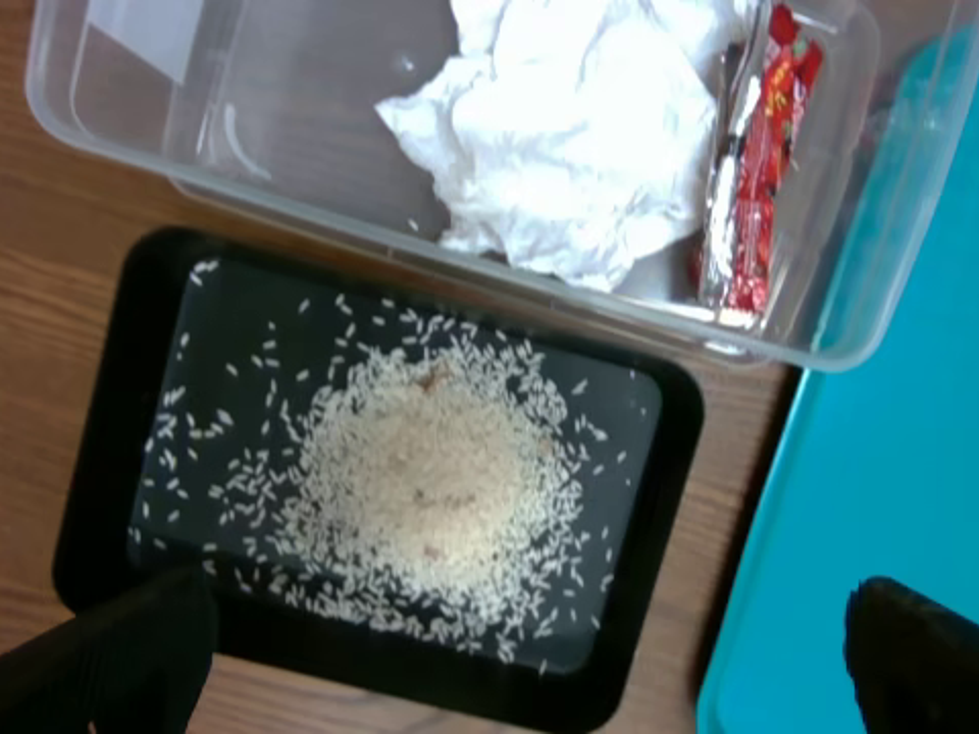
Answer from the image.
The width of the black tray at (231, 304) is one hundred ninety-six millimetres.
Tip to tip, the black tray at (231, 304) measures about two hundred eighty-three millimetres.
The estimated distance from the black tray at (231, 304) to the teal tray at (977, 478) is three hundred ninety-seven millimetres.
